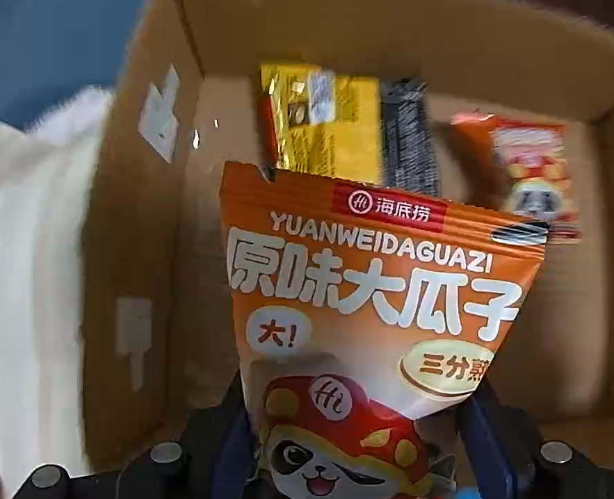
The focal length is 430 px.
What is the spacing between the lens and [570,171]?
0.913 feet

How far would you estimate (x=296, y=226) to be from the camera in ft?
0.275

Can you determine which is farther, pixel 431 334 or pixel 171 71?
pixel 171 71

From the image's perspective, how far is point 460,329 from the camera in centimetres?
8.5

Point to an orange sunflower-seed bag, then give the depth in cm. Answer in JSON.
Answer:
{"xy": [369, 313], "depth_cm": 8.6}

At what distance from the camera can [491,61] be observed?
0.786 ft

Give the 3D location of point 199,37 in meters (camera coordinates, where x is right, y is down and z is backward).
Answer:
(-0.070, -0.131, -0.239)

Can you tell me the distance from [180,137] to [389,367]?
217mm

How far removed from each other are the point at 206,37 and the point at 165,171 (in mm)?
87

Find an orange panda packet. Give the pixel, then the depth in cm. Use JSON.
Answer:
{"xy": [535, 167], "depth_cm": 25.0}

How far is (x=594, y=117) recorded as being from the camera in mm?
274

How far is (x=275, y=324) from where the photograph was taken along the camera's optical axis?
8.8 centimetres

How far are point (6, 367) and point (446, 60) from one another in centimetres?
36.9

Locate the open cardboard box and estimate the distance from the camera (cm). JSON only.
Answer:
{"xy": [147, 215], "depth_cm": 22.4}

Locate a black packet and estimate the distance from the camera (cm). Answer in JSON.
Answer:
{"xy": [411, 132], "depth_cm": 26.0}

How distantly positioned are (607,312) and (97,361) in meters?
0.326

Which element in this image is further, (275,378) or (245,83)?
(245,83)

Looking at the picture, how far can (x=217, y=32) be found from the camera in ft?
0.772

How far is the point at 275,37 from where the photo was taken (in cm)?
23.9

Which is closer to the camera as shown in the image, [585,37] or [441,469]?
[441,469]

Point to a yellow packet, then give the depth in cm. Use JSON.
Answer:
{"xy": [327, 120], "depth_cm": 25.7}

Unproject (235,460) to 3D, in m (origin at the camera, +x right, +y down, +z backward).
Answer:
(-0.016, 0.044, -0.083)
